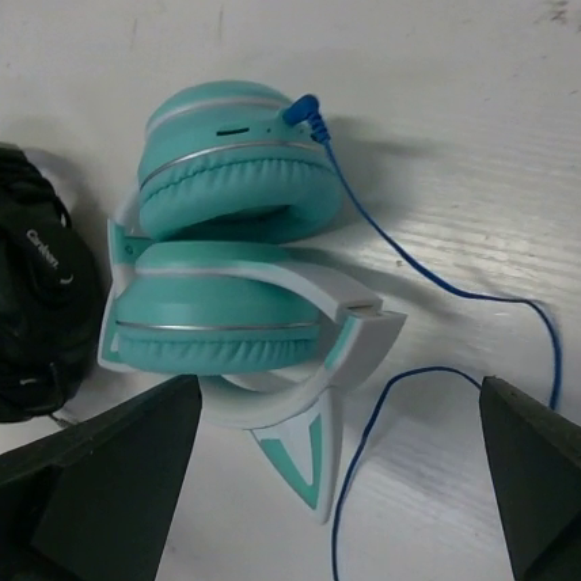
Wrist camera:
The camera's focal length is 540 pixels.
Prompt: How far ahead of the fingertips is the black headphones near x=7, y=288, measured along the gripper's pointing direction, in cm?
Response: 10.7

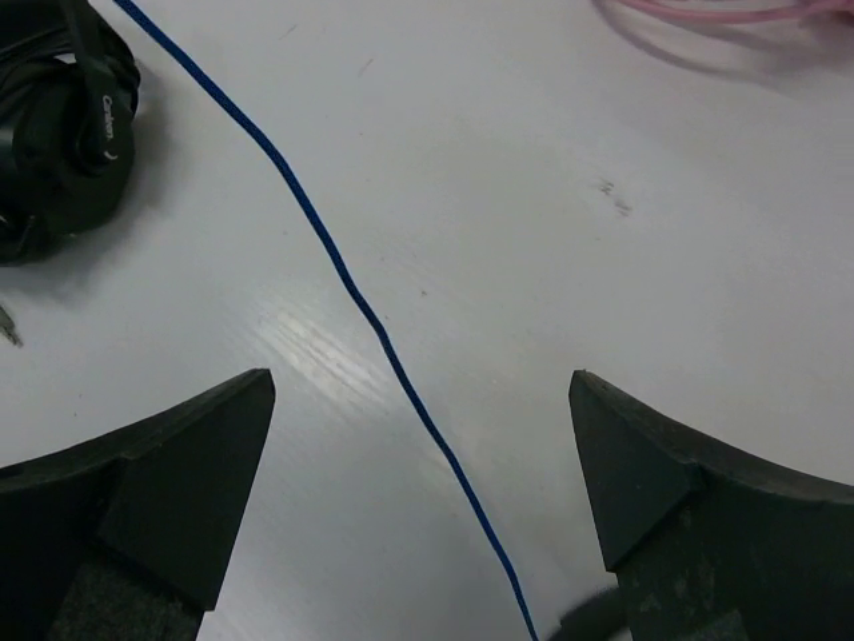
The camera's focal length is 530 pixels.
Prompt: How far ahead of the fingertips is the black headphones near x=67, y=107, measured along the gripper's pointing direction, in cm?
Response: 16.8

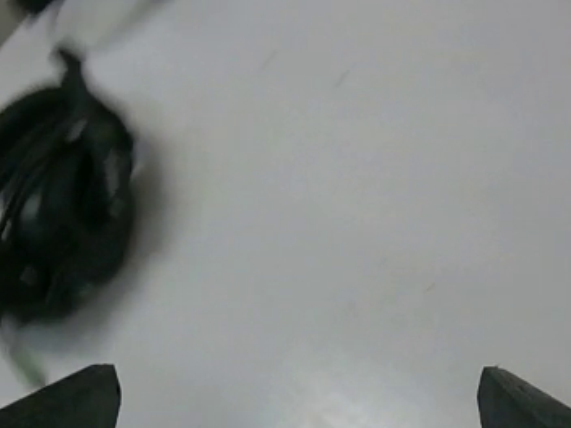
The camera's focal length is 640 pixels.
Prompt: How far ahead of the fingertips is the black headphones near x=33, y=214, measured along the gripper's pointing direction, in cm?
Response: 17.0

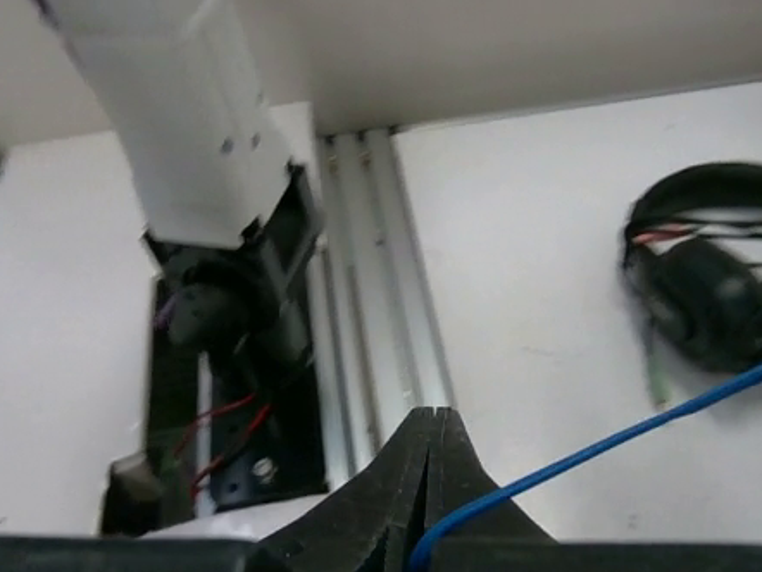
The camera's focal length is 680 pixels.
Prompt: How far ahead of the fingertips is the black headphones near x=730, y=319, measured along the gripper's pointing direction, in cm?
Response: 17.6

